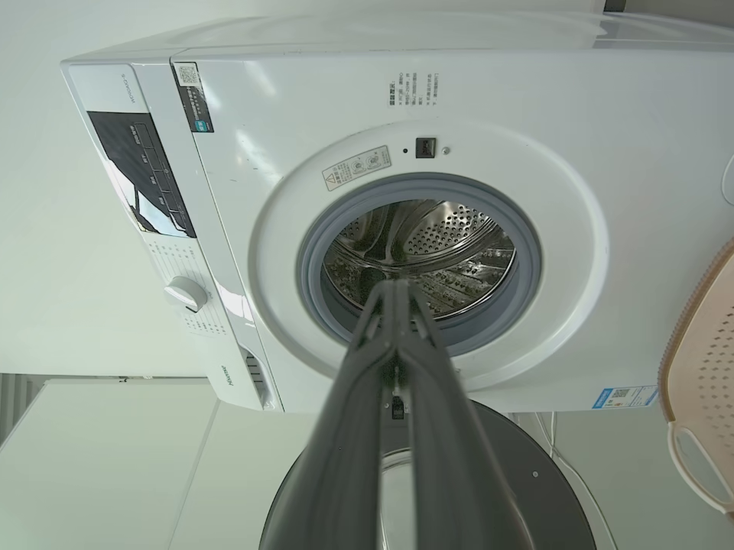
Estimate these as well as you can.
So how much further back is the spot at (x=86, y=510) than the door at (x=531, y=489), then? 33.1 inches more distance.
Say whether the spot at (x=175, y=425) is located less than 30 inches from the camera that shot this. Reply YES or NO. NO
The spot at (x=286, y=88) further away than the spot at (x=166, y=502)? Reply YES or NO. NO
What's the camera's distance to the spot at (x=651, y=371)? It's 24.2 inches away.
